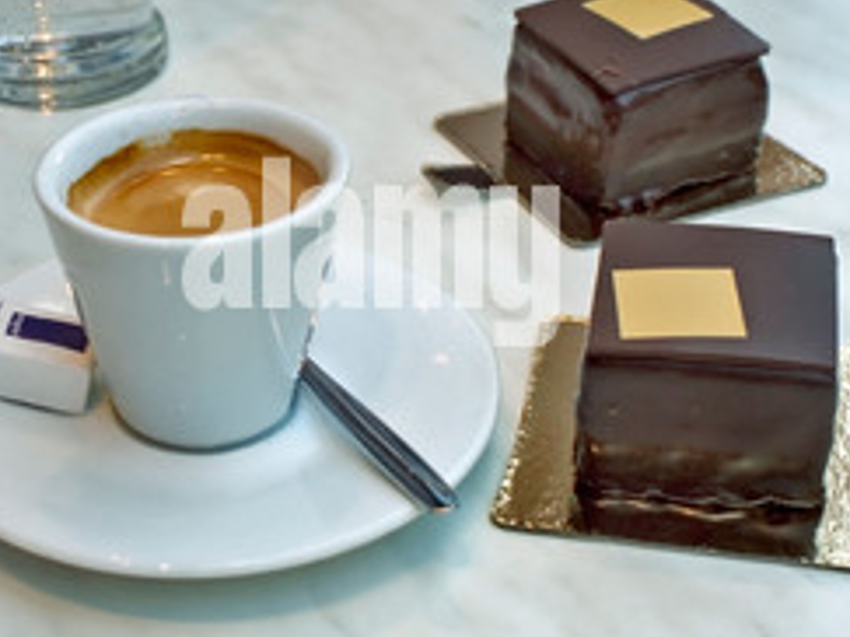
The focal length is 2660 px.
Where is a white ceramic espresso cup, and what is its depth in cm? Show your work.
Location: (197, 288)
Opposite edges: (176, 103), (215, 446)
Apparent span = sqrt((215 - 176)**2 + (446 - 103)**2) = 345 px
Physical span ~ 7.1 cm
Depth = focal length * physical span / apparent span = 2660 * 7.1 / 345 = 54.7 cm
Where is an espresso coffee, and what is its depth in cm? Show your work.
Location: (194, 183)
Opposite edges: (68, 197), (320, 176)
Apparent span = sqrt((320 - 68)**2 + (197 - 176)**2) = 253 px
Physical span ~ 5.5 cm
Depth = focal length * physical span / apparent span = 2660 * 5.5 / 253 = 57.8 cm
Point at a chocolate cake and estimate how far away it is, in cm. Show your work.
Location: (708, 386)
Opposite edges: (701, 544), (715, 229)
Apparent span = sqrt((715 - 701)**2 + (544 - 229)**2) = 315 px
Physical span ~ 6.6 cm
Depth = focal length * physical span / apparent span = 2660 * 6.6 / 315 = 55.7 cm
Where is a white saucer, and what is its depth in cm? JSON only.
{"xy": [211, 491], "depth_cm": 54.7}
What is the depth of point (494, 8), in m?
0.78
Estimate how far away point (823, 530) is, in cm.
55.7
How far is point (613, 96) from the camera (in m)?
0.65
